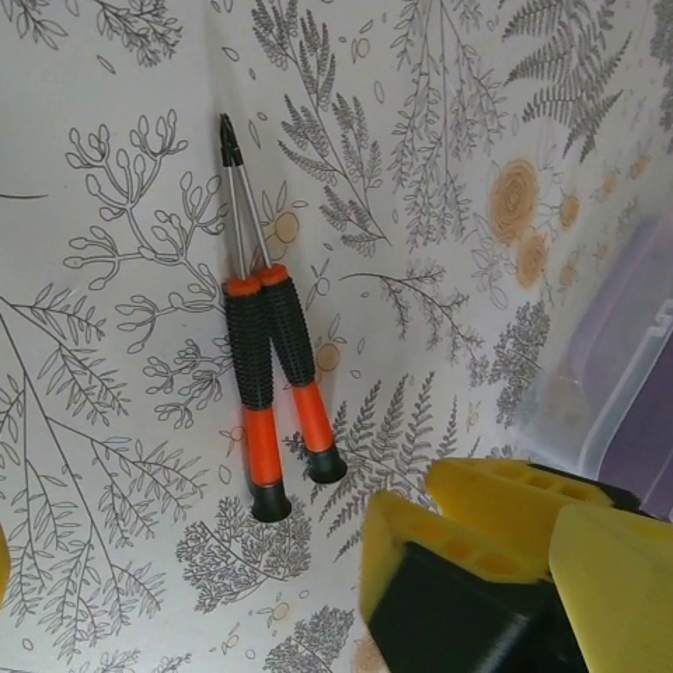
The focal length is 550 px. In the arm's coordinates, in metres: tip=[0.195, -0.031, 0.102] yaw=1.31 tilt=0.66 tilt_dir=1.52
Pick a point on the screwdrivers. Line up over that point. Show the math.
Screwdrivers: pixel (253, 368)
Where the gripper would land: (91, 377)
Gap right in the picture ≈ 0.051 m
Gap up in the picture ≈ -0.007 m
Picture right, in the arm's axes = (cos(yaw), sin(yaw)) = (cos(1.31), sin(1.31)) = (0.258, 0.966)
Picture up, in the arm's axes = (-sin(yaw), cos(yaw)) = (-0.966, 0.258)
Move = gap right × picture right + gap up × picture up = 0.051 × (0.258, 0.966) + (-0.007) × (-0.966, 0.258) = (0.020, 0.047) m
Goal = tip + move = (0.195, -0.031) + (0.020, 0.047) = (0.215, 0.016) m
Distance to move = √(0.020² + 0.047²) = 0.051 m
Already lined up (within 0.02 m)? 0.051 ≥ 0.02, so no
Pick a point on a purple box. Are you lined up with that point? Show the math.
Purple box: pixel (656, 351)
Where the gripper would land: (91, 377)
Gap right in the picture ≈ 0.271 m
Gap up in the picture ≈ -0.038 m, ignoring height (the point only appears above the landing spot because of the viewpoint)
Picture right, in the arm's axes = (cos(yaw), sin(yaw)) = (cos(1.31), sin(1.31)) = (0.258, 0.966)
Picture up, in the arm's axes = (-sin(yaw), cos(yaw)) = (-0.966, 0.258)
Move = gap right × picture right + gap up × picture up = 0.271 × (0.258, 0.966) + (-0.038) × (-0.966, 0.258) = (0.107, 0.252) m
Goal = tip + move = (0.195, -0.031) + (0.107, 0.252) = (0.302, 0.221) m
Distance to move = √(0.107² + 0.252²) = 0.274 m
Lined up (within 0.02 m)? 0.274 ≥ 0.02, so no
